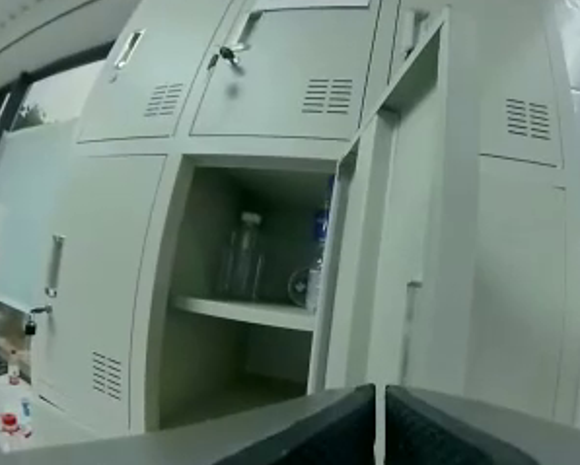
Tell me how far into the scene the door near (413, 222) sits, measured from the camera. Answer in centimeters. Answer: Somewhere near 16.5 cm.
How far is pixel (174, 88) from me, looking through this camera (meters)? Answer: The depth is 0.506 m.
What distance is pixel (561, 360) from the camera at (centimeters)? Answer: Close to 23.4 cm.
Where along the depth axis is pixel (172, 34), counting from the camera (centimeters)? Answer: 55.4 cm.
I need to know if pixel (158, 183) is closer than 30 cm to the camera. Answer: Nope.
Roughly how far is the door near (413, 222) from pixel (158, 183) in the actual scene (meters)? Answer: ~0.414 m
